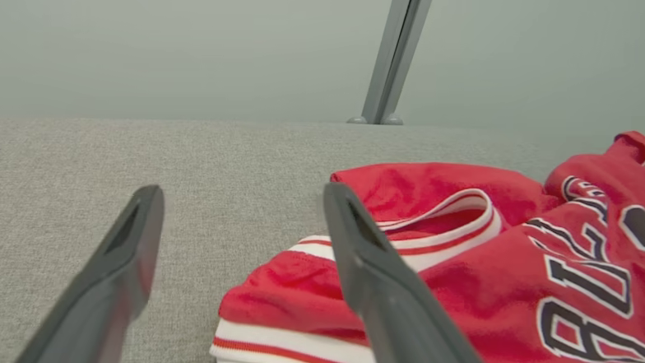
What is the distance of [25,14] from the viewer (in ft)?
1.679

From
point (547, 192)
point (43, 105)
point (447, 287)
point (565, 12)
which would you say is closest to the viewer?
point (447, 287)

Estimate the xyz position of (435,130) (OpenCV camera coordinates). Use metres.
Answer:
(0.121, -0.056, 0.464)

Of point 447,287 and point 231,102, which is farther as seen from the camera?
point 231,102

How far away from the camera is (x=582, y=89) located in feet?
2.790

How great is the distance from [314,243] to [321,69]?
518 millimetres

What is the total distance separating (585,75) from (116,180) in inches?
34.44

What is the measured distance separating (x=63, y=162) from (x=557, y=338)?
0.332 m

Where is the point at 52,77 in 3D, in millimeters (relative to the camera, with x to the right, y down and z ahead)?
(-426, -165, 571)

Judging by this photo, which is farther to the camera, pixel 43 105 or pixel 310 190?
pixel 43 105

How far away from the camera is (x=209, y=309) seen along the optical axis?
20.5cm

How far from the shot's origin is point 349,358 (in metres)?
0.191

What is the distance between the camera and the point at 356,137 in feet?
1.353

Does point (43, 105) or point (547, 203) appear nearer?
point (547, 203)

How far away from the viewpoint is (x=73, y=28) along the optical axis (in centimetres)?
54.2

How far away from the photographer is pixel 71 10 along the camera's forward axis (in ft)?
1.732

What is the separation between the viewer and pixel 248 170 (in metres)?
0.320

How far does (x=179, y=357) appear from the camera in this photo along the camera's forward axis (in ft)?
0.593

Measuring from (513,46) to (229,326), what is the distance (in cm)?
75.4

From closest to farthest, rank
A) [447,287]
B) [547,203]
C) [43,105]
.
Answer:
[447,287] → [547,203] → [43,105]

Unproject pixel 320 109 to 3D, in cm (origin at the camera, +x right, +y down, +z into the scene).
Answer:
(-0.5, -12.9, 73.0)

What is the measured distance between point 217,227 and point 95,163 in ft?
0.404

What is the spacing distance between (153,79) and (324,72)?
0.287 meters
